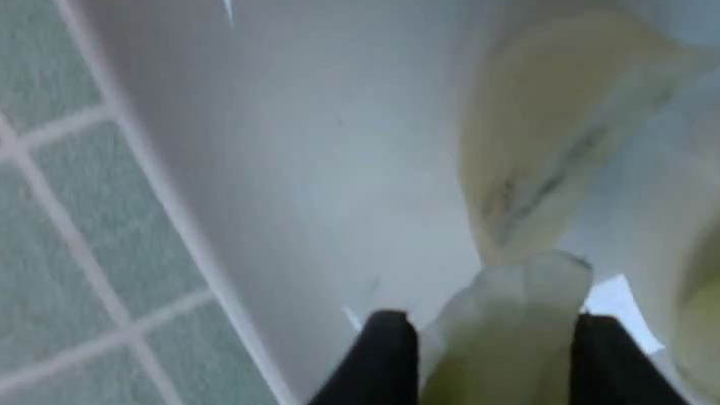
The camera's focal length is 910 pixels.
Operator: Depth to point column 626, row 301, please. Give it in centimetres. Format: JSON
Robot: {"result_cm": 17.6}
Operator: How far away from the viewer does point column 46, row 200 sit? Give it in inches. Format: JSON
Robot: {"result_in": 6.7}
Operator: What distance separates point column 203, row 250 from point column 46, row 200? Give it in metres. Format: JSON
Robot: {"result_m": 0.028}
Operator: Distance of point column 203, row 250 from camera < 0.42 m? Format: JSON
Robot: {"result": true}
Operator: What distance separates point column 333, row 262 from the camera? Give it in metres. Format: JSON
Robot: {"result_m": 0.174}
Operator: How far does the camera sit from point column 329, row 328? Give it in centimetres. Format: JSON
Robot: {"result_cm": 18.1}
